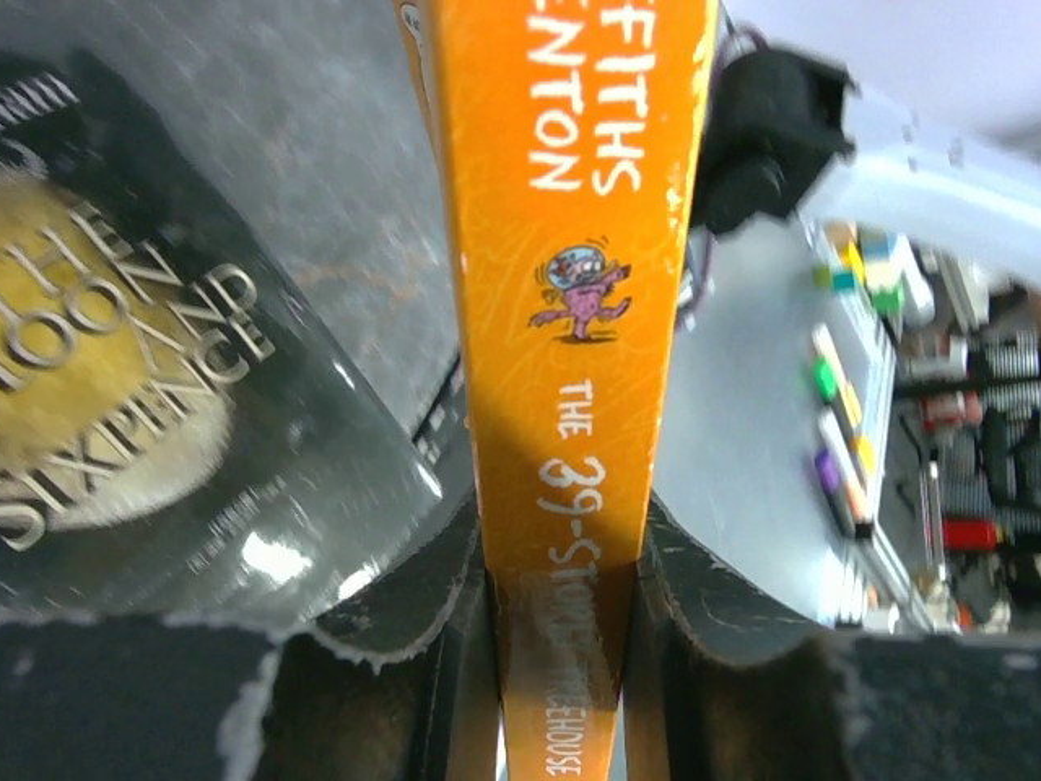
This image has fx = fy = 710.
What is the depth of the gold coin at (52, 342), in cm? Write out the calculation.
Actual size ≈ 10.2 cm
Endpoints: (52, 186), (52, 529)
Apparent size = 529 − 186 = 343 px
Depth = focal length × actual size / apparent size = 710 × 10.2 / 343 = 21.1 cm
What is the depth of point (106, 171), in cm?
22.2
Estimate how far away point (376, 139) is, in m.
0.328
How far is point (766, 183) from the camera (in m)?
0.369
